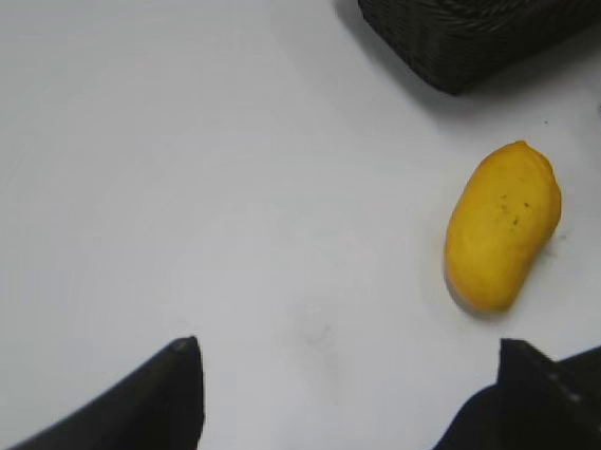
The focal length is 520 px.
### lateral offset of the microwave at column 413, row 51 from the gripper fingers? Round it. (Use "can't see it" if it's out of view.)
can't see it

